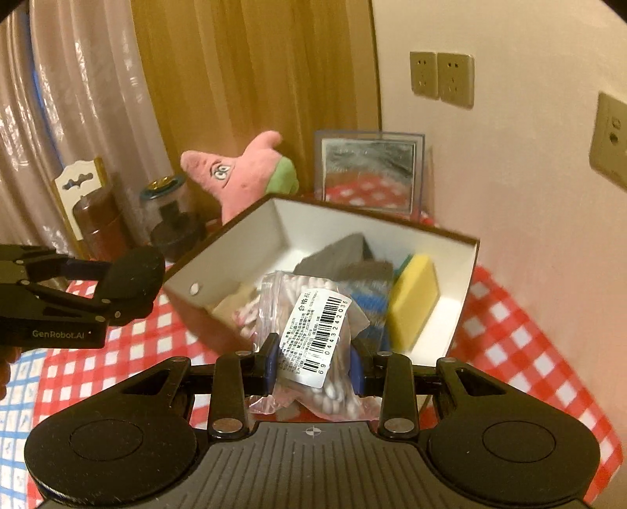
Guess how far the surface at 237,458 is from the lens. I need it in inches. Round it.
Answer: 2 in
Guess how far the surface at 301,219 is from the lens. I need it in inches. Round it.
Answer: 19 in
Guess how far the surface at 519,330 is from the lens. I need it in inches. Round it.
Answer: 13 in
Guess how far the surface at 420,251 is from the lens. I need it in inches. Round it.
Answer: 15 in
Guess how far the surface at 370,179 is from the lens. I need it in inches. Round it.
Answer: 21 in
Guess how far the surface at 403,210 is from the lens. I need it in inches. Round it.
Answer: 21 in
